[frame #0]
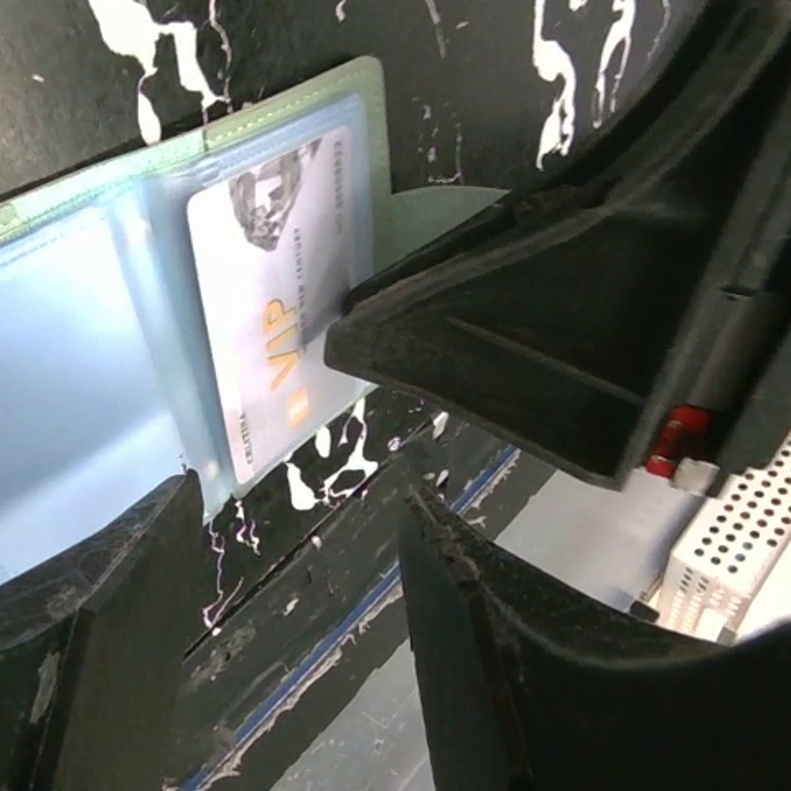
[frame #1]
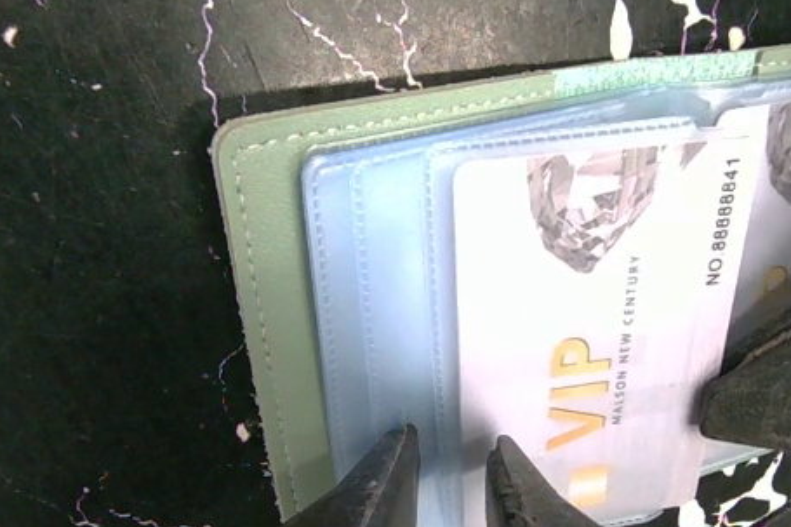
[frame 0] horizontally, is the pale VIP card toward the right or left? Left.
